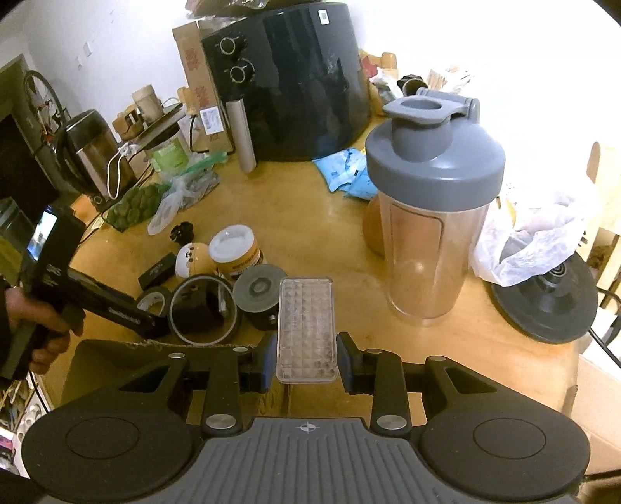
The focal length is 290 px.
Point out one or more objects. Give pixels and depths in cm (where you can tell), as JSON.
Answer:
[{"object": "cardboard box", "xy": [117, 361], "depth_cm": 25.9}, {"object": "shaker bottle", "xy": [435, 217], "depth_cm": 15.6}, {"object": "clear ridged plastic box", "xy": [307, 322]}]

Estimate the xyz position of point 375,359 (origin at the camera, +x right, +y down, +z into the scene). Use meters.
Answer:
(0.025, 0.032, 0.100)

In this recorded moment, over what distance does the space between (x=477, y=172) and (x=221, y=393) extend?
0.151 meters

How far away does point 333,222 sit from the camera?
0.383m

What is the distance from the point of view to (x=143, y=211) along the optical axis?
1.674 feet

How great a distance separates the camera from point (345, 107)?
45.1cm

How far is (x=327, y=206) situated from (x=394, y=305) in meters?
0.194

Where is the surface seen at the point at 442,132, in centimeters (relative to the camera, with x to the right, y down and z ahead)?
(6.8, -6.9, 12.3)

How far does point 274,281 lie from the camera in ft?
0.940

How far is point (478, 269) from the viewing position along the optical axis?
231 millimetres

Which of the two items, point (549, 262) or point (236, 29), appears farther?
point (236, 29)

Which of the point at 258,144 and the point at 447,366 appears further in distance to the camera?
the point at 258,144

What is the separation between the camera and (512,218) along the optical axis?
0.901 feet

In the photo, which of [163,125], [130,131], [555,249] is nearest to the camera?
[555,249]

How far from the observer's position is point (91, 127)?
507 millimetres

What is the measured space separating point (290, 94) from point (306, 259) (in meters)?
0.276

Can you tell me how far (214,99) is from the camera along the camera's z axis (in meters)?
0.503

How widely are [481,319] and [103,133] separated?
84.4cm
